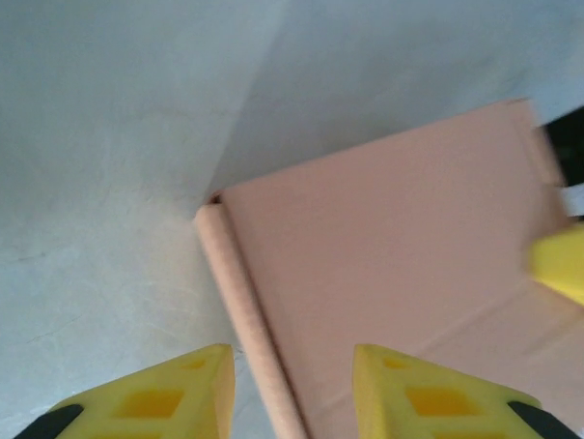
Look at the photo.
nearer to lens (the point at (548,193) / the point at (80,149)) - the point at (80,149)
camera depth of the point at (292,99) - 170 mm
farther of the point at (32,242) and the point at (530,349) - the point at (530,349)
